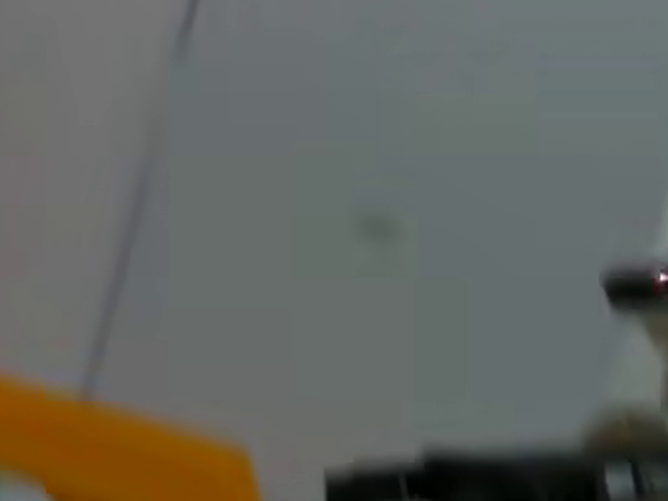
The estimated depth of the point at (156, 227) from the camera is 0.933 m.
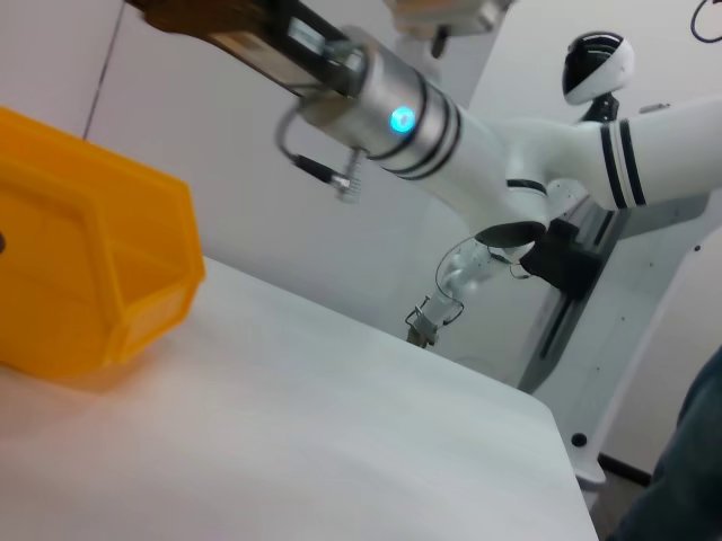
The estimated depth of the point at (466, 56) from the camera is 0.763 m.
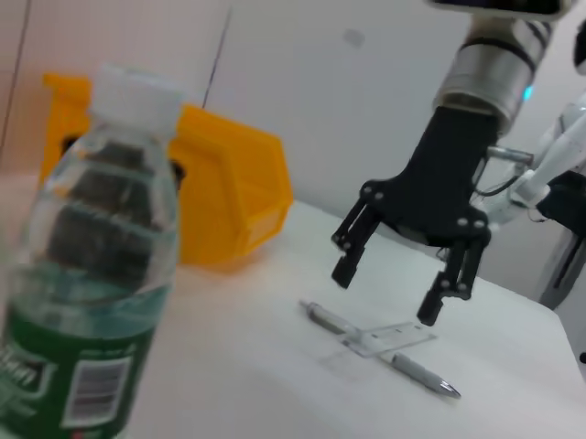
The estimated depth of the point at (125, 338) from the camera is 0.216 m.
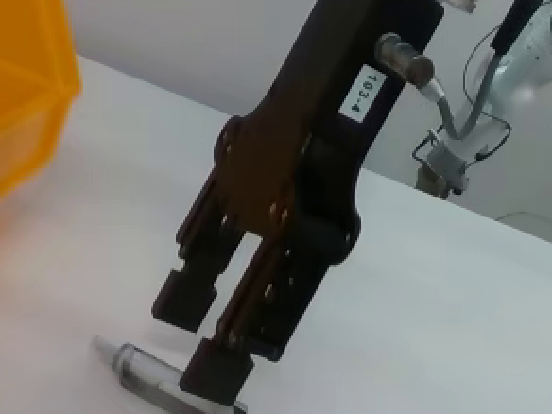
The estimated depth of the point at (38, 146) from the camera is 0.489 m.
